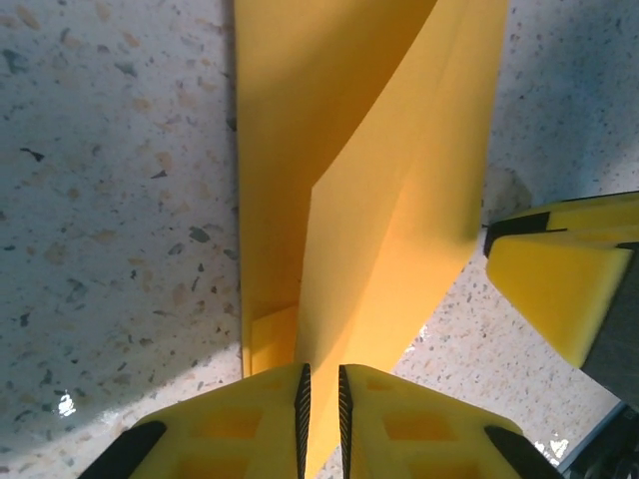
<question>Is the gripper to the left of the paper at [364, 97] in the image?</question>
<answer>yep</answer>
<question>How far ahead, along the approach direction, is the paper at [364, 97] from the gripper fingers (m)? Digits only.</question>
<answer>0.042</answer>
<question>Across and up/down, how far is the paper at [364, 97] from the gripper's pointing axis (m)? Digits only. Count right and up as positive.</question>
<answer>0.010, 0.059</answer>
